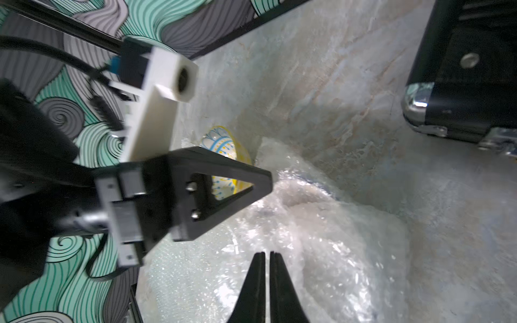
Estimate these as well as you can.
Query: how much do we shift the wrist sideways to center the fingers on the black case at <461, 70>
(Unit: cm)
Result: 9.7 centimetres to the right
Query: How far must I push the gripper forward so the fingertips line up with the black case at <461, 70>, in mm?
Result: 36 millimetres
